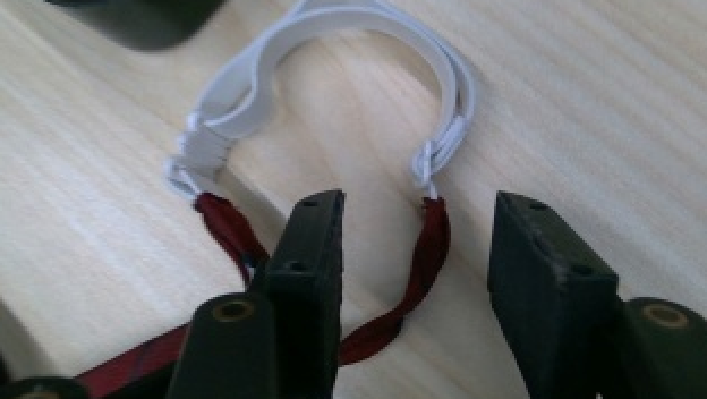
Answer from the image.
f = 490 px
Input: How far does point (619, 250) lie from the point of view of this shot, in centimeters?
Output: The camera is 12 cm from point (619, 250).
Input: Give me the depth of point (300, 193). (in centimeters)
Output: Around 13 cm.
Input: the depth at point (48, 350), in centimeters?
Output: The camera is 13 cm from point (48, 350).
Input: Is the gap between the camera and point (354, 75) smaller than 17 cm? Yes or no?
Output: yes
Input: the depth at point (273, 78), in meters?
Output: Depth: 0.13 m.
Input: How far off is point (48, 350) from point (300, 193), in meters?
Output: My estimate is 0.08 m.
